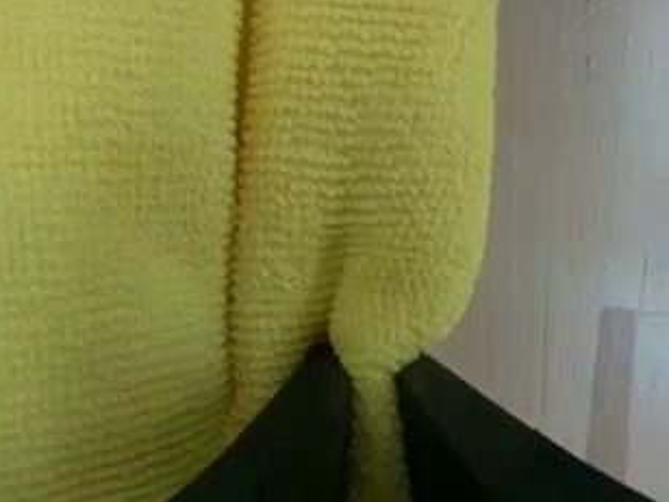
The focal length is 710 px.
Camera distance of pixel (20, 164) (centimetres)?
9.3 centimetres from the camera.
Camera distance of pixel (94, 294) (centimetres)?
9.6 centimetres from the camera.
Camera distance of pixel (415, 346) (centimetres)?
9.4 centimetres from the camera.
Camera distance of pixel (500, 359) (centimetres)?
12.2 centimetres from the camera.
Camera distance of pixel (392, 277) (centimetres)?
9.6 centimetres from the camera.
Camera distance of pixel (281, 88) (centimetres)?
10.0 centimetres from the camera.
